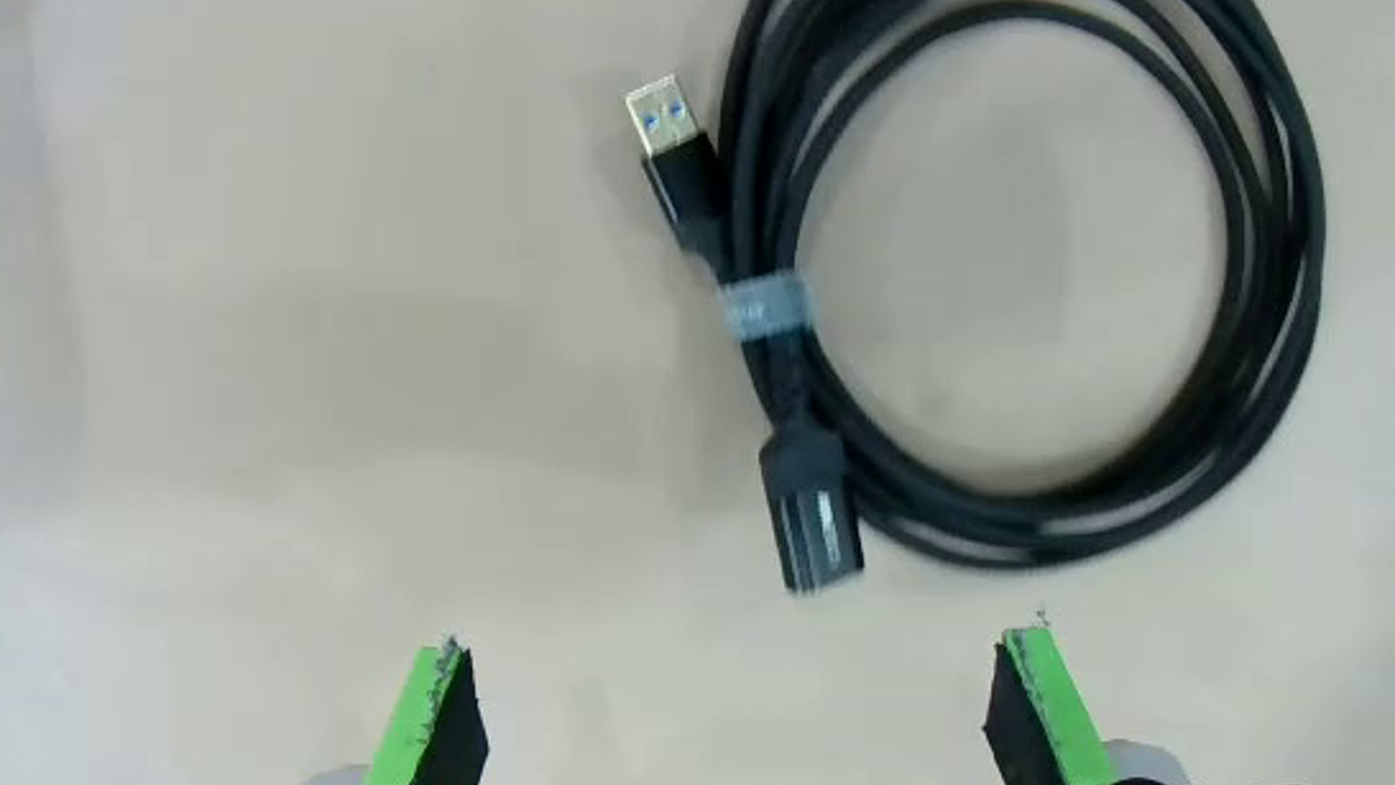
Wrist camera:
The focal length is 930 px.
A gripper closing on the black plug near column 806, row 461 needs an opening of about 17 mm.
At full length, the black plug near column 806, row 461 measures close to 34 mm.
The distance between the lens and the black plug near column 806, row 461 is 183 mm.
